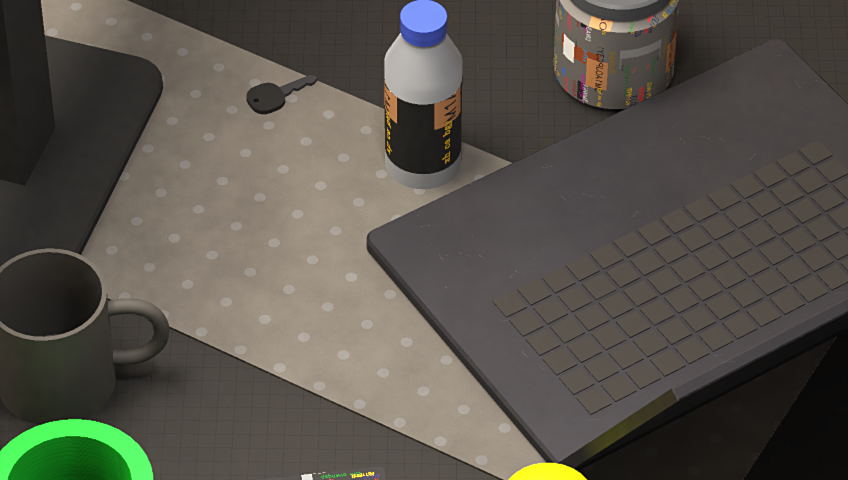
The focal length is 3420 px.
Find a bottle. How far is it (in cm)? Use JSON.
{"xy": [423, 99], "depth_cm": 222.1}
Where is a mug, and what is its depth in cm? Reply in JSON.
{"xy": [82, 346], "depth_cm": 210.7}
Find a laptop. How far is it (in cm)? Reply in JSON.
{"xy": [642, 256], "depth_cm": 222.9}
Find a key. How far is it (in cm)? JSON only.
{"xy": [274, 94], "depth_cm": 233.8}
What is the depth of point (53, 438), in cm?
208.6
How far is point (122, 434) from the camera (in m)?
2.088
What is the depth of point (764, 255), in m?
2.230
